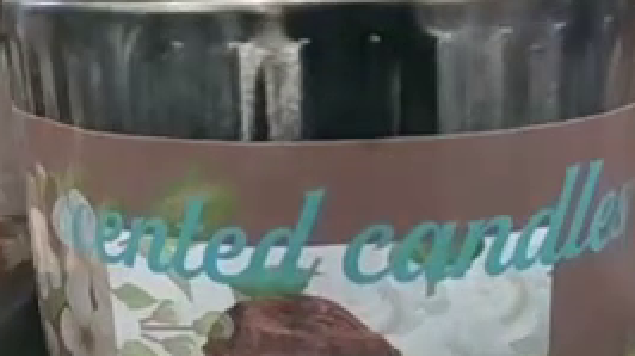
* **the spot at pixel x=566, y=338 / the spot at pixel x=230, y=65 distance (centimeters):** 4
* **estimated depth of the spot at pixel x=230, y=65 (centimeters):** 6
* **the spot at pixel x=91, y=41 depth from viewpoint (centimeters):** 7
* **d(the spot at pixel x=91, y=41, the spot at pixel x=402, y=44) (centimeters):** 3
